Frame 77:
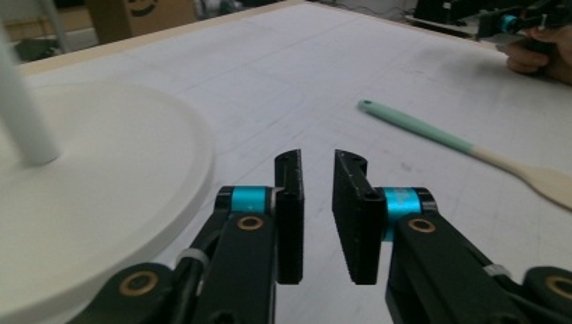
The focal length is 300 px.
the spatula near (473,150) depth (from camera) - 244 mm.
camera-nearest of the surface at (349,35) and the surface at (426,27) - The surface at (349,35).
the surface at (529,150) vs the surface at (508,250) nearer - The surface at (508,250).
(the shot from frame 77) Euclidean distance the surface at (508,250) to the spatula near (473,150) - 96 mm.
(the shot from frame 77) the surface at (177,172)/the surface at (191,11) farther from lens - The surface at (191,11).
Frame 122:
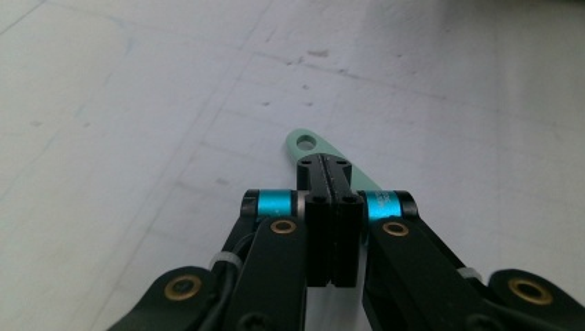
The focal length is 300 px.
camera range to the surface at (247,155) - 123 mm.
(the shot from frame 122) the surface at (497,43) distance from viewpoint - 161 mm.
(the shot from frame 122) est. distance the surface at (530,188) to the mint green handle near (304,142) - 91 mm.
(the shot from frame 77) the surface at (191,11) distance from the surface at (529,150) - 2045 mm.
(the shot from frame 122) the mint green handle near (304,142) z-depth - 127 mm.
